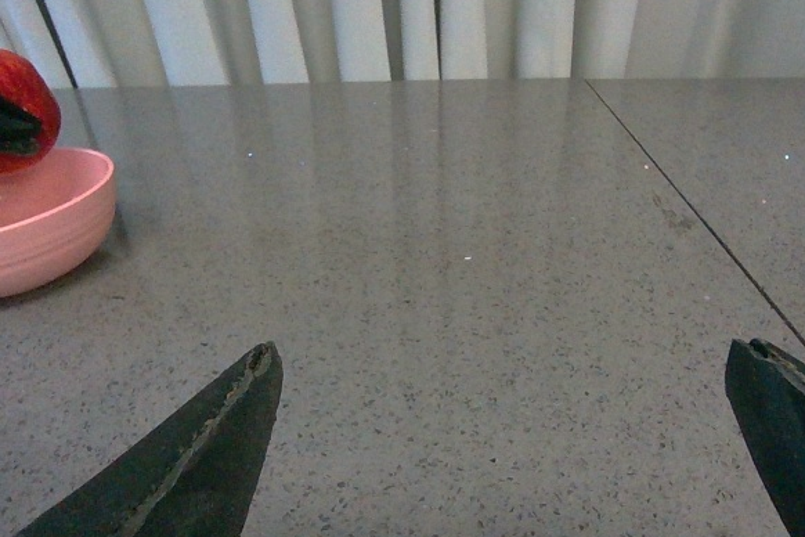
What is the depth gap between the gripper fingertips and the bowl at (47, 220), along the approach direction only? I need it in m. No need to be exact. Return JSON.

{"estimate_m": 0.18}

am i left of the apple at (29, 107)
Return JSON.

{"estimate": false}

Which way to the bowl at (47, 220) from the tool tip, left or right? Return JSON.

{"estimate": "left"}

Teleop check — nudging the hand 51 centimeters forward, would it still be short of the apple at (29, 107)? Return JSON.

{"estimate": false}

